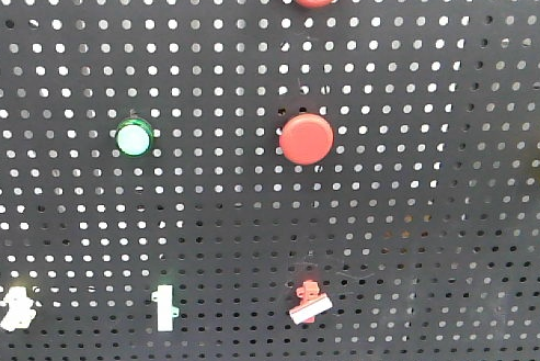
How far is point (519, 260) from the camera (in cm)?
47.2
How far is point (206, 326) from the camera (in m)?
0.491
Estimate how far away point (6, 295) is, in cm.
47.3
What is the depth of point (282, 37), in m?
0.380
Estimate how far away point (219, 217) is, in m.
0.442
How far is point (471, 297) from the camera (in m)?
0.487
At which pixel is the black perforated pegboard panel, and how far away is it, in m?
(130, 187), 0.426 m
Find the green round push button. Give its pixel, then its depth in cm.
(134, 136), 39.4 cm
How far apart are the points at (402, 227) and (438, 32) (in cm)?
15.8
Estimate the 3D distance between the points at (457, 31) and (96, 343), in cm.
39.5
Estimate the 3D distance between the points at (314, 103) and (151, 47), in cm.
12.6
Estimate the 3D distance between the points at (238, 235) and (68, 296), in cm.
16.0
